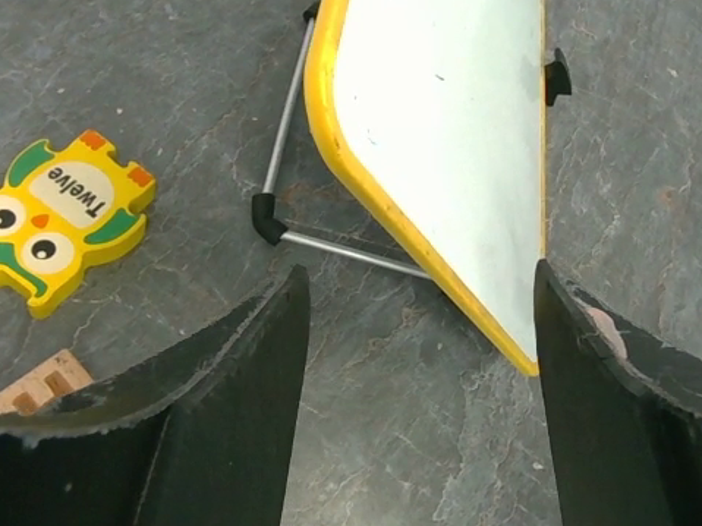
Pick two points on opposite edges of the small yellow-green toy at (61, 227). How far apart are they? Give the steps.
Actual span ≈ 4.9 cm
Endpoints: (10, 168), (93, 264)
Apparent span = sqrt((93 - 10)^2 + (264 - 168)^2) = 127 px
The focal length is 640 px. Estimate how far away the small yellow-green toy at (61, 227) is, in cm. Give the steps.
Depth = focal length * actual span / apparent span = 640 * 4.9 / 127 = 24.7 cm
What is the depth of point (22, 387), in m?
0.208
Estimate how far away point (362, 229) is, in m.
0.322
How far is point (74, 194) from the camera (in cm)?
25.3
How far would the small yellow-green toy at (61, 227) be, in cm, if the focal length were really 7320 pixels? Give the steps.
Depth = focal length * actual span / apparent span = 7320 * 4.9 / 127 = 282.4 cm
